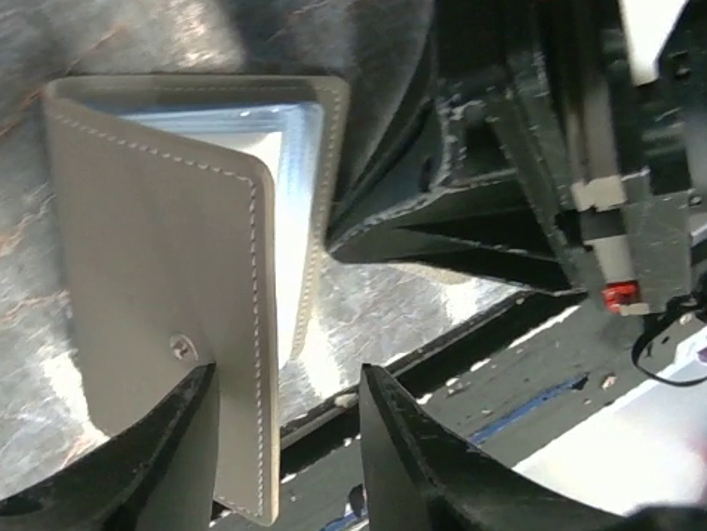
farther of the spot at pixel (196, 220) and the snap stud at (178, 343) = snap stud at (178, 343)
camera-to-khaki card holder at (163, 236) distance (millimetres) = 142
the spot at pixel (525, 236)/the spot at pixel (3, 441) farther from lens = spot at pixel (3, 441)
viewer distance to the spot at pixel (485, 117) (millimetres) = 115
distance from camera to the spot at pixel (313, 200) (millimetres) = 210
